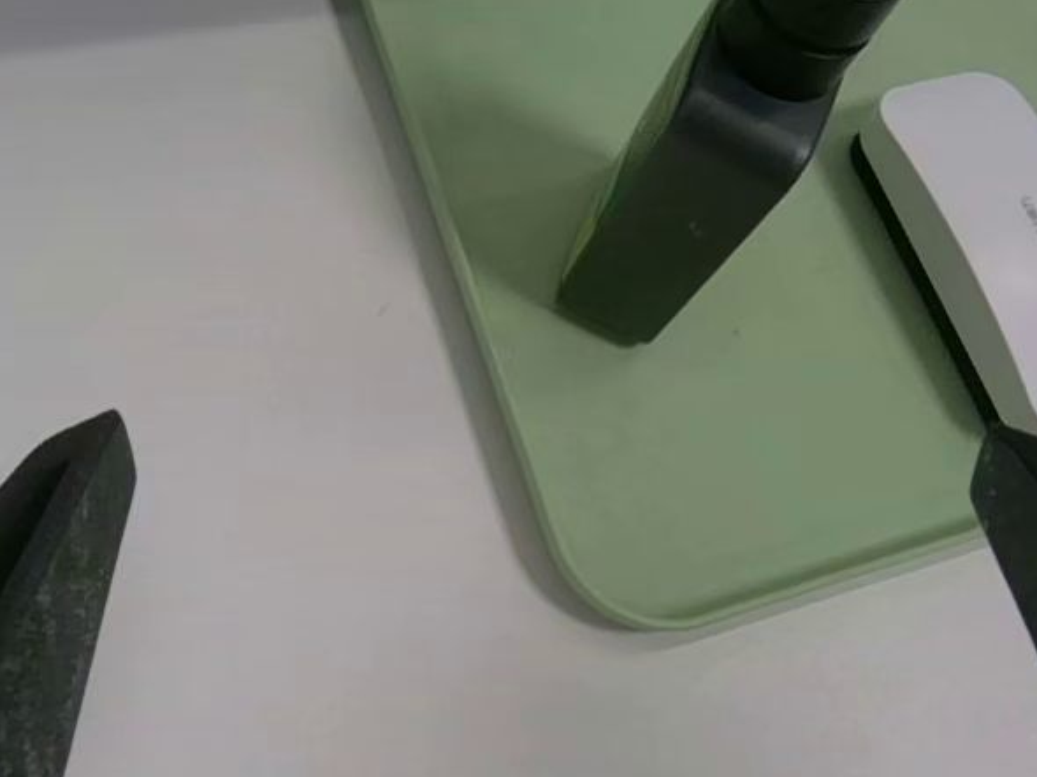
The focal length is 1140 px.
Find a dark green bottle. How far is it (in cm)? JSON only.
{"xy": [725, 139], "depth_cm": 26.1}
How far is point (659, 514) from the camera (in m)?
0.337
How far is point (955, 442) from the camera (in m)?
0.370
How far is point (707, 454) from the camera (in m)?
0.347
